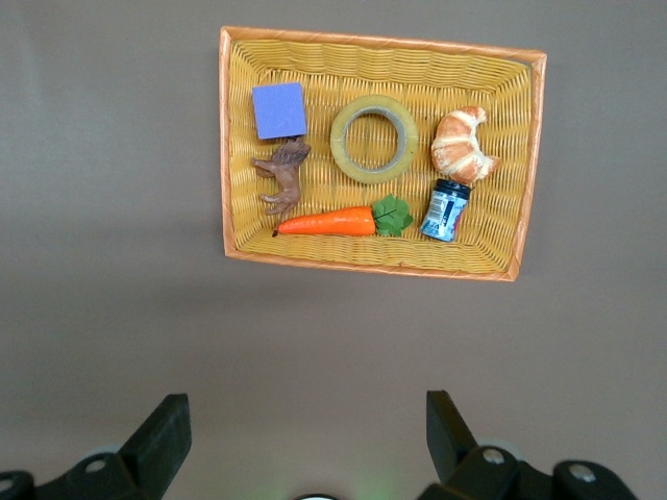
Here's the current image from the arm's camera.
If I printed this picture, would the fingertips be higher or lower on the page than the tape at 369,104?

Lower

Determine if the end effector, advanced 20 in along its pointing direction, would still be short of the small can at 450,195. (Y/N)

N

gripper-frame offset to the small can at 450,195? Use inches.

Right by 6.5 in, then up by 3.6 in, then forward by 14.9 in

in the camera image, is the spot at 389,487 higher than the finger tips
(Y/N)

N

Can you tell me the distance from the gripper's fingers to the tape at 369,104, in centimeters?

42.1 cm

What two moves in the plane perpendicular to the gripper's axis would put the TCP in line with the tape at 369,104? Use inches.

Right by 2.2 in, then up by 8.0 in

